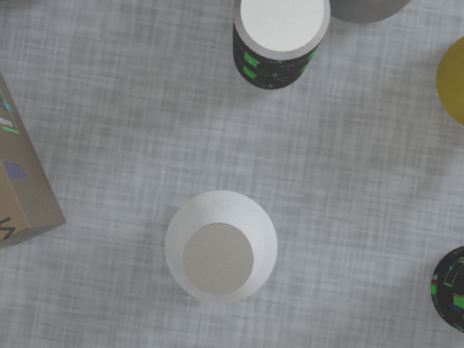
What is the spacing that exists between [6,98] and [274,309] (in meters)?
0.23

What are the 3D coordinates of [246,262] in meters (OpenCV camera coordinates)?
(0.006, 0.037, 0.354)

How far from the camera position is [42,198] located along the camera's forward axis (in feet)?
1.78

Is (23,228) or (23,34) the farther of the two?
(23,34)

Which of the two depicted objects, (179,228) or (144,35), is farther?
(144,35)

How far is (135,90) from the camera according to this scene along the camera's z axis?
58.8 cm

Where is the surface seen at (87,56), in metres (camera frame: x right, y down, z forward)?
(-0.101, -0.082, 0.589)

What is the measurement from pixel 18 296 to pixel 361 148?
26.0 centimetres

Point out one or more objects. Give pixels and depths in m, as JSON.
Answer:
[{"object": "bottle", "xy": [220, 246], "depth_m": 0.354}]

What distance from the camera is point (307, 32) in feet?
1.49

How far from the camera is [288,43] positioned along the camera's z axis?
1.490ft

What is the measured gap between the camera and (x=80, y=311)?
58.3 centimetres

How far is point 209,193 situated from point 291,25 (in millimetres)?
102

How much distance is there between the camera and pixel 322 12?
45.5cm

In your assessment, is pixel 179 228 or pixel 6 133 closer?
pixel 179 228

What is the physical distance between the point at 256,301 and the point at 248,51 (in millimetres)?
192

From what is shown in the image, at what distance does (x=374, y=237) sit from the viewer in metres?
0.58

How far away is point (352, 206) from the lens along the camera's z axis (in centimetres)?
58.6
